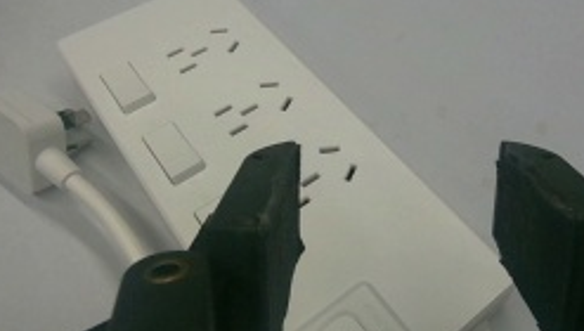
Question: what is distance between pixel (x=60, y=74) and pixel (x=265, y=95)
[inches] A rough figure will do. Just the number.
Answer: 5

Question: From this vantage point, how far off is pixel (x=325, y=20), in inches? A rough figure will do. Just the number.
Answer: 11

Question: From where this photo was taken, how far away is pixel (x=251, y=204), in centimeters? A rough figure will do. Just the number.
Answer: 8

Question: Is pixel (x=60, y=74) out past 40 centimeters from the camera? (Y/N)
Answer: N.

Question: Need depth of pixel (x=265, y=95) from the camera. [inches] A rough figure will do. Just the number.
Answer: 9

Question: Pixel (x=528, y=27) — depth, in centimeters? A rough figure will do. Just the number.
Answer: 27

